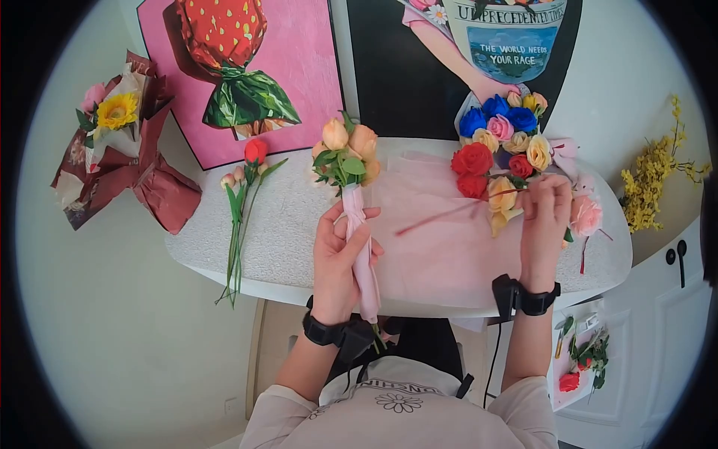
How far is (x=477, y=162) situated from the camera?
359 mm

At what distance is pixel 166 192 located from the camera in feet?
1.237

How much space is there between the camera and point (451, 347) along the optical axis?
1.887ft

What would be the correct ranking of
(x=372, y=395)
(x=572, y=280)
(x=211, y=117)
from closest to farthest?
(x=372, y=395) < (x=572, y=280) < (x=211, y=117)

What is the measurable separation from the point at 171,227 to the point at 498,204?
2.362 feet

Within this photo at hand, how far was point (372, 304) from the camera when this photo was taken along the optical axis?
0.305 metres

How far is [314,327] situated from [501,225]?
34.3 centimetres

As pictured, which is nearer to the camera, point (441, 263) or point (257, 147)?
point (441, 263)

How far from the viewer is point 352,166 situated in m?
0.265

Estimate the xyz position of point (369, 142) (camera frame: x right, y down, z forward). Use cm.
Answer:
(0.2, -10.5, 26.8)

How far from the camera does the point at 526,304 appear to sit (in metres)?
0.247

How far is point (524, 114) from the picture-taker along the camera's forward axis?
1.056 ft

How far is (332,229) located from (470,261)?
0.229 meters

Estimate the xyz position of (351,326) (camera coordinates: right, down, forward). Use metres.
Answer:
(-0.020, 0.124, 0.275)

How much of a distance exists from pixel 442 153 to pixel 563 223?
0.334 meters

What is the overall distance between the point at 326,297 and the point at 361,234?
88 millimetres

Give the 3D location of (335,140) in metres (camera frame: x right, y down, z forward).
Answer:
(-0.036, -0.098, 0.241)

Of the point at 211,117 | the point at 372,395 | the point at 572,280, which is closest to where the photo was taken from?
the point at 372,395

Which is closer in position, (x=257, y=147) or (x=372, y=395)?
(x=372, y=395)

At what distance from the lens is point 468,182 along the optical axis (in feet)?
1.286

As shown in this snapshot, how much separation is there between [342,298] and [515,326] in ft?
0.873

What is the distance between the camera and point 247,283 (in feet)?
2.523

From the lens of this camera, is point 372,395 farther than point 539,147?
No
